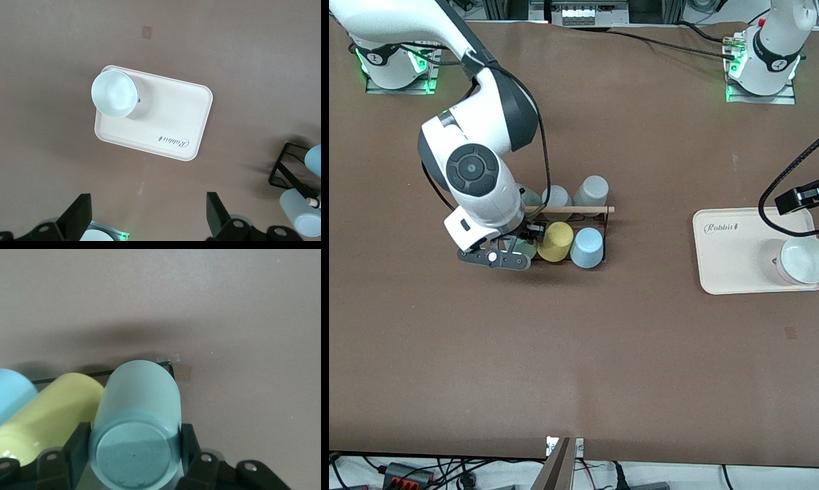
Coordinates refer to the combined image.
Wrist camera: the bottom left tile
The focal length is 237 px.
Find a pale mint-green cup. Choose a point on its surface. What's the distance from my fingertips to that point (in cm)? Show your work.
Where the fingertips would meet: pixel (137, 435), depth ~ 16.4 cm
Pale mint-green cup: pixel (135, 437), depth ~ 13.4 cm
Forward = object depth - fingertip depth = 13.4 - 16.4 = -3.0 cm
Right of the fingertips ~ 0.1 cm
Down from the fingertips ~ -1.0 cm
Straight-line distance = sqrt(forward**2 + right**2 + down**2) = sqrt((-3.0)**2 + 0.1**2 + (-1.0)**2) = 3.2 cm
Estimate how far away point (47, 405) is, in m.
0.192
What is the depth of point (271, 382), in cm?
32.0
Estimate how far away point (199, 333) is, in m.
0.306
